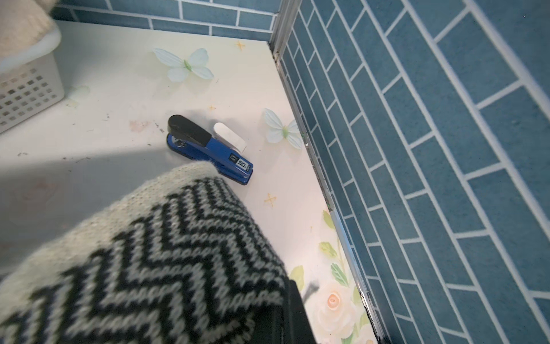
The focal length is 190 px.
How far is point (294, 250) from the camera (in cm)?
35.5
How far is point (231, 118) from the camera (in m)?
0.41
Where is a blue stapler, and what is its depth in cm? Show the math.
Position in the image: (208, 145)
Edge pixels: (168, 128), (252, 172)
Size in pixels = √((252 − 168)² + (172 − 128)²) = 95 px
True size ≈ 14.8 cm
Depth = focal length × true size ÷ size in pixels = 190 × 14.8 ÷ 95 = 29.6 cm
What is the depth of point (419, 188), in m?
0.28
